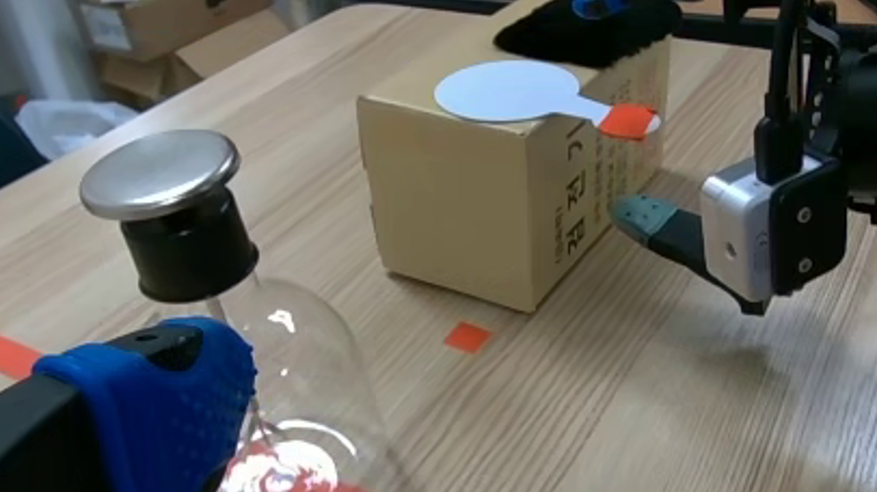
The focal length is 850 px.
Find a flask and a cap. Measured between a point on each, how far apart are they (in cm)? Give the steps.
Flask: at (314, 436), depth ≈ 31.9 cm
Cap: at (160, 184), depth ≈ 25.8 cm
Difference in the image plane ≈ 9.1 cm
Depth difference = 31.9 - 25.8 = 6.1 cm
Straight-line distance = √(difference in the image plane² + depth difference²) = √(9.1² + 6.1²) = 11.0 cm
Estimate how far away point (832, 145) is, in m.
0.283
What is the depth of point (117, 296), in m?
0.473
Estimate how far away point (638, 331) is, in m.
0.429
